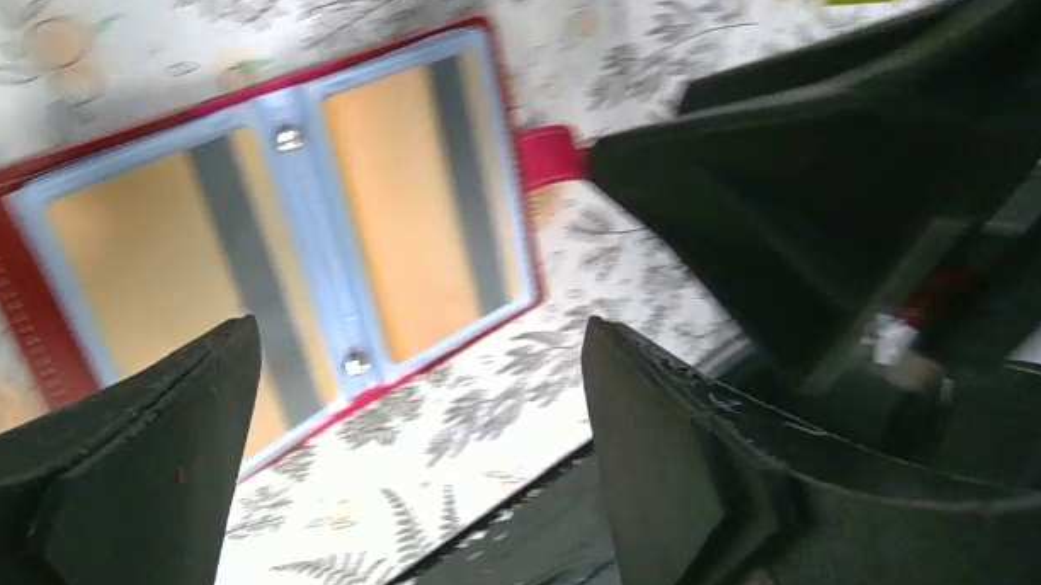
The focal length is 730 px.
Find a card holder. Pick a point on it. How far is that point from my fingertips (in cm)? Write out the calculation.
Where the fingertips would meet: at (424, 338), depth ≈ 14.9 cm
Card holder: at (308, 204), depth ≈ 20.8 cm
Forward = object depth - fingertip depth = 20.8 - 14.9 = 5.9 cm
Right of the fingertips ≈ -3.4 cm
Down from the fingertips ≈ -3.0 cm
Total distance = sqrt(forward^2 + right^2 + down^2) = sqrt(5.9^2 + (-3.4)^2 + (-3.0)^2) = 7.4 cm
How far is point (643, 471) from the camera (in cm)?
10.7
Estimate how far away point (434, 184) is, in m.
0.226
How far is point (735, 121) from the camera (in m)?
0.158
